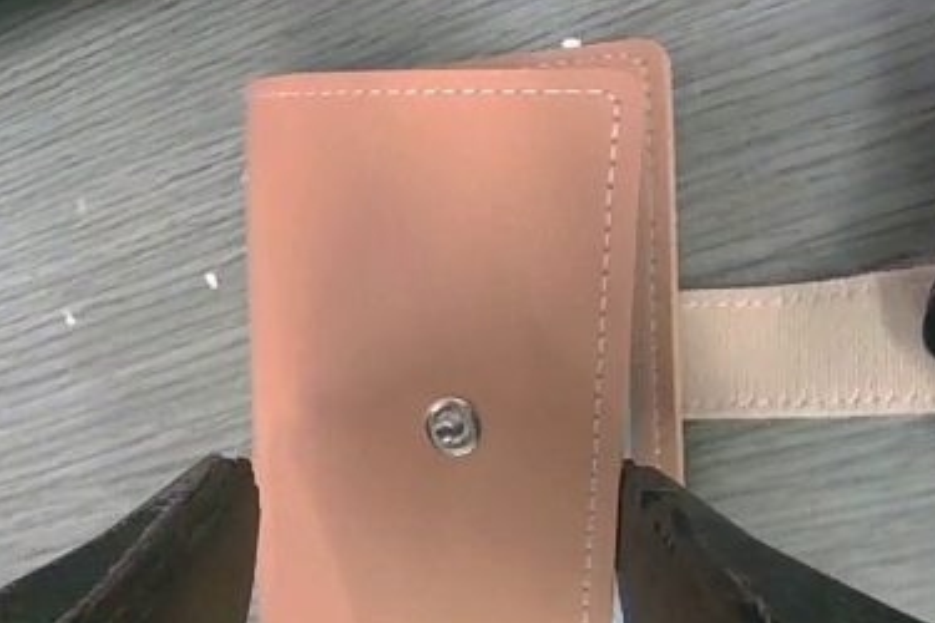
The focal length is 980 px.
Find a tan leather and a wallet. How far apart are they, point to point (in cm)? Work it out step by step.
Tan leather: at (814, 350), depth: about 16.0 cm
Wallet: at (477, 332), depth: about 14.5 cm
Gap in the image plane: about 5.5 cm
Depth gap = 16.0 - 14.5 = 1.5 cm
Total distance = sqrt(gap in the image plane^2 + depth gap^2) = sqrt(5.5^2 + 1.5^2) = 5.7 cm
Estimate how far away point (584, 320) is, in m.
0.139
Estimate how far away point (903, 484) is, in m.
0.160
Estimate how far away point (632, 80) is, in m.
0.133
